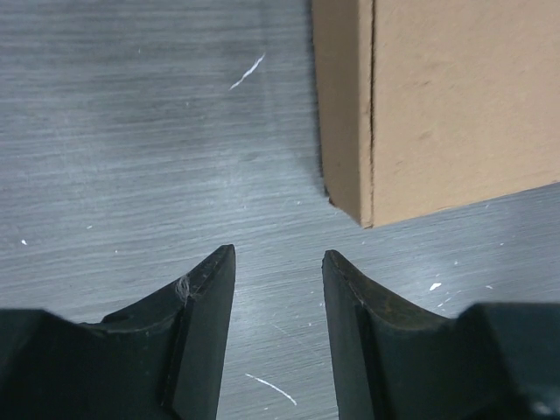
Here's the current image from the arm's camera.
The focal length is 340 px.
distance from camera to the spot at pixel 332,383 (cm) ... 34
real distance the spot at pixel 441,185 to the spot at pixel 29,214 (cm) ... 22
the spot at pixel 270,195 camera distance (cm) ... 22
